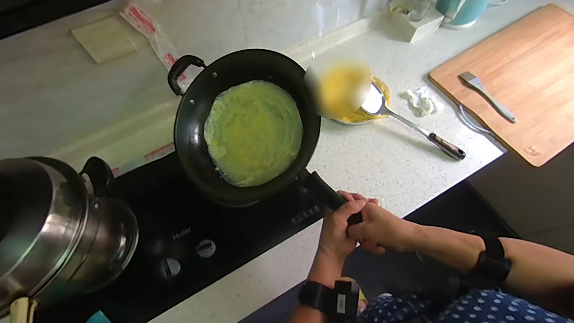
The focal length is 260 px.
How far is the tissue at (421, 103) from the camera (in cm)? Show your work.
Endpoints: (400, 94), (443, 107)
Actual size ≈ 13.8 cm
Size in pixels = √((443 − 400)² + (107 − 94)²) = 45 px
Distance = focal length × actual size / size in pixels = 260 × 13.8 / 45 = 79.7 cm
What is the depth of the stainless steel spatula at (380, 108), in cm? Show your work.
Endpoints: (369, 91), (460, 160)
Actual size ≈ 31.9 cm
Size in pixels = √((460 − 369)² + (160 − 91)²) = 114 px
Distance = focal length × actual size / size in pixels = 260 × 31.9 / 114 = 72.8 cm
